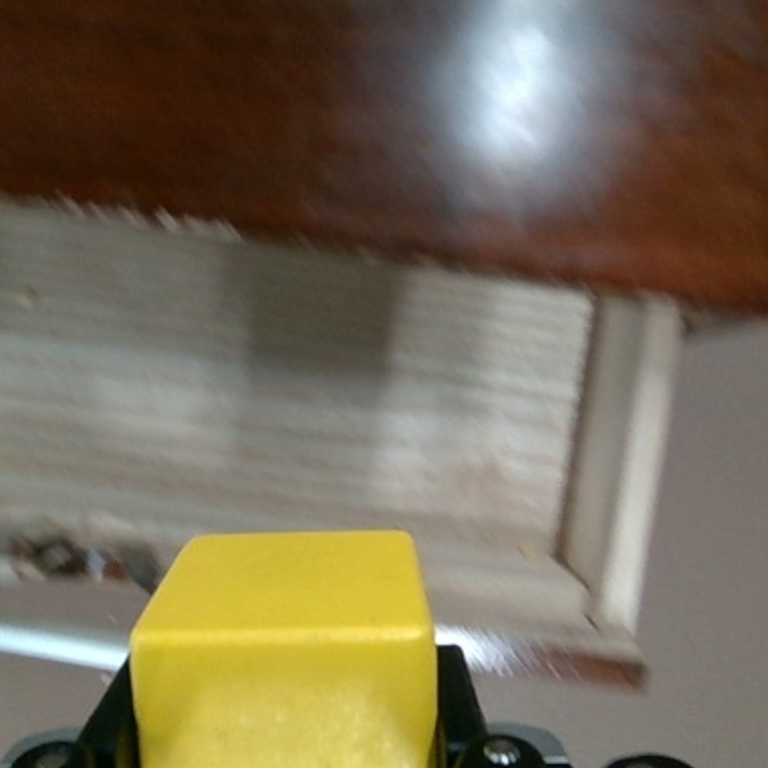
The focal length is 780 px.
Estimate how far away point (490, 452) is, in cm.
28.6
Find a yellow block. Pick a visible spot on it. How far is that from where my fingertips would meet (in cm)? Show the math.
Where the fingertips would meet: pixel (296, 682), depth ~ 16.4 cm
Yellow block: pixel (283, 646), depth ~ 12.3 cm
Ahead = object depth - fingertip depth = 12.3 - 16.4 = -4.1 cm
Right of the fingertips ~ 0.1 cm
Down from the fingertips ~ -2.0 cm
Straight-line distance = sqrt(ahead**2 + right**2 + down**2) = sqrt((-4.1)**2 + 0.1**2 + (-2.0)**2) = 4.6 cm
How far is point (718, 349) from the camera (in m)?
0.338
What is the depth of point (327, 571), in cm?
14.9
